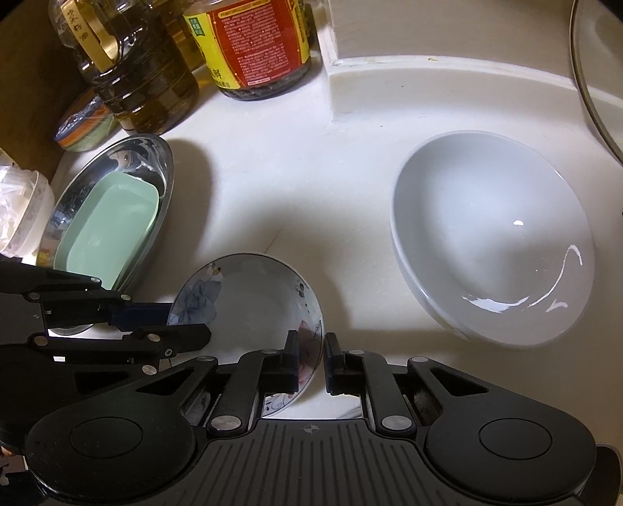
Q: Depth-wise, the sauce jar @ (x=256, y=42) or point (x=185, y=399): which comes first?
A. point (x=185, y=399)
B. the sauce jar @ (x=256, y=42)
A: A. point (x=185, y=399)
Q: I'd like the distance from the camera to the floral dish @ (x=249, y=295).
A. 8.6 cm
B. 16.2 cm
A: B. 16.2 cm
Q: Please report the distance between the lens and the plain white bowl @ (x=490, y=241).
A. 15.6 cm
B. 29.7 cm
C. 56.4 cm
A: A. 15.6 cm
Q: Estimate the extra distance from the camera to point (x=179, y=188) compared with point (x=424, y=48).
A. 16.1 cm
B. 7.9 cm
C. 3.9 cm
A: B. 7.9 cm
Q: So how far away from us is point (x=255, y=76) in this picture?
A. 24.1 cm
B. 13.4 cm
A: A. 24.1 cm
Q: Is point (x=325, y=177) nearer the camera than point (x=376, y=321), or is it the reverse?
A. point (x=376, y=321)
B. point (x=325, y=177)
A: A. point (x=376, y=321)
